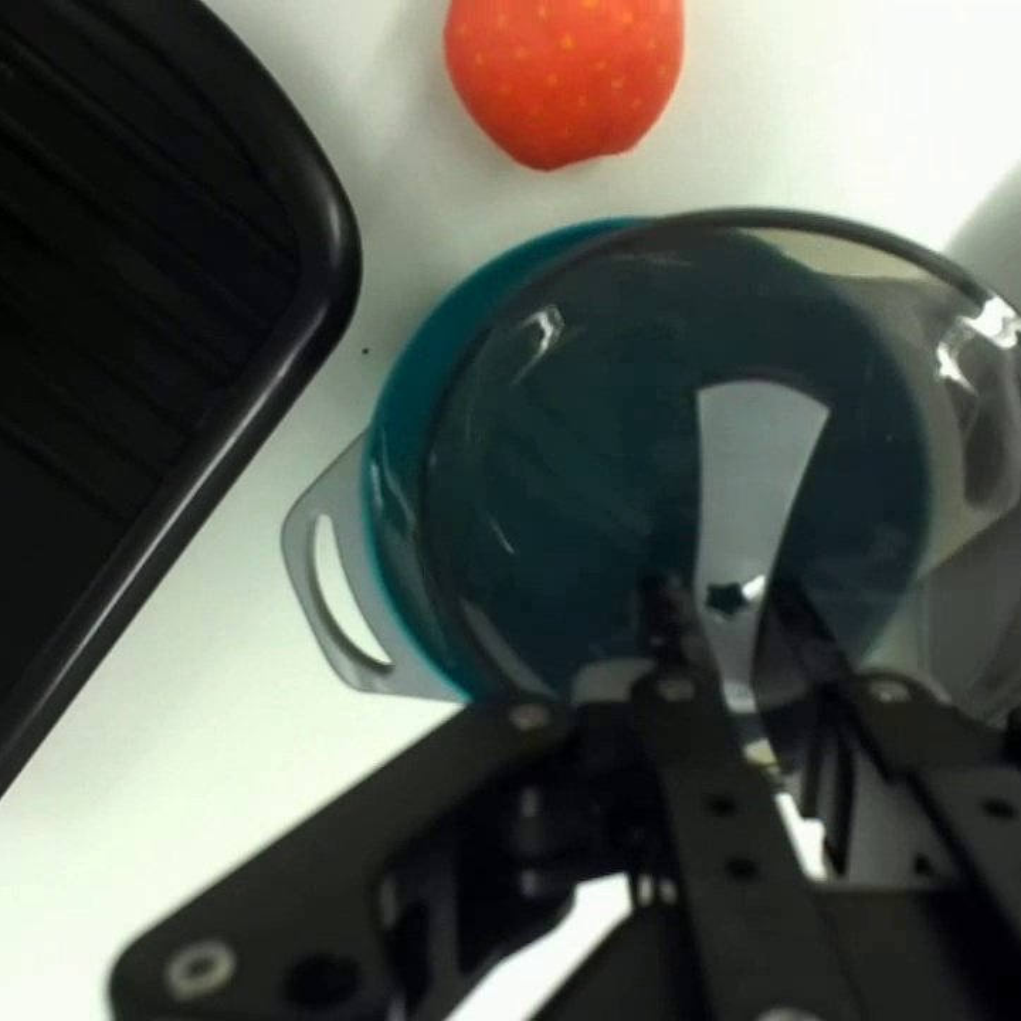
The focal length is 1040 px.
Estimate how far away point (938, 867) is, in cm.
9.5
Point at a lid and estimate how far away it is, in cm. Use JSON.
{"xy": [577, 427], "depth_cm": 16.5}
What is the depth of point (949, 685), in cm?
16.9
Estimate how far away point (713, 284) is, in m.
0.157
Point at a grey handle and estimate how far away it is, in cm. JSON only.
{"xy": [756, 441], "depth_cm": 16.1}
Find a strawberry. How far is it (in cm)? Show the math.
Pixel: (563, 78)
Edges: (453, 85), (675, 85)
Size in the image = 675 − 453 = 222 px
True size ≈ 5.0 cm
Depth = focal length × true size / size in the image = 1040 × 5.0 / 222 = 23.4 cm
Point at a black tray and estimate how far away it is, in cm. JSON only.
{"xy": [40, 284], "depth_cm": 28.7}
